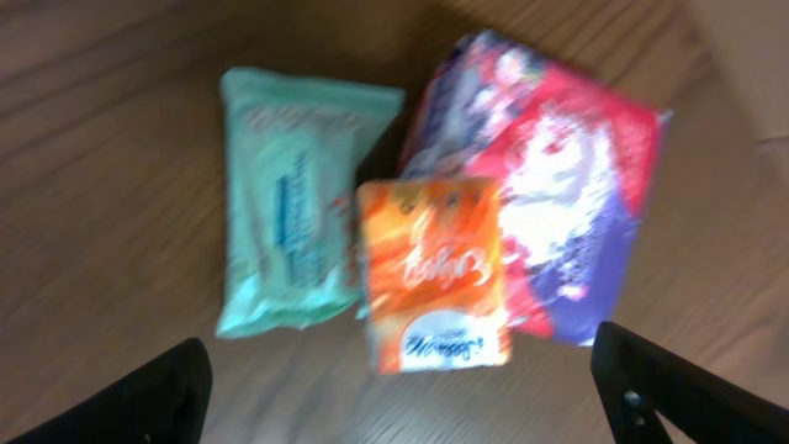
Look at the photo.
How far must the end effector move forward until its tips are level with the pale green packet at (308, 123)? About 4.4 in.
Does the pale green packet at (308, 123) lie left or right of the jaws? Left.
